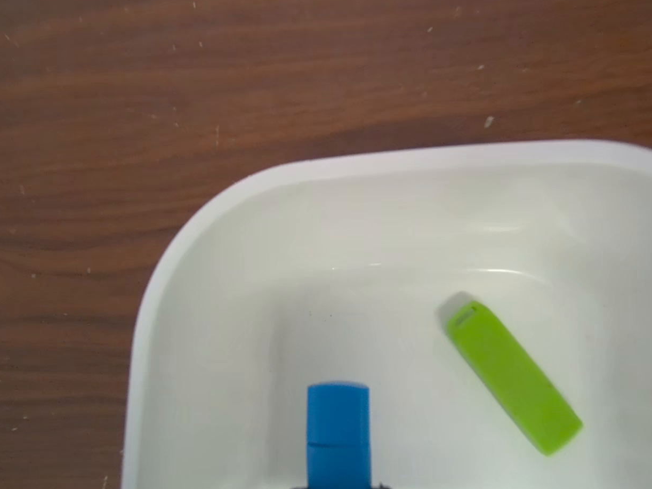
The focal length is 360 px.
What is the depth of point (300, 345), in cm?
15.9
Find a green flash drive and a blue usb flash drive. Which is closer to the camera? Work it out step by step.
Green flash drive: at (513, 370), depth ≈ 14.2 cm
Blue usb flash drive: at (339, 427), depth ≈ 9.1 cm
Depths: 9.1 < 14.2
Answer: blue usb flash drive
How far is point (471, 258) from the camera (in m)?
0.153
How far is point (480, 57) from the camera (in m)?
0.167
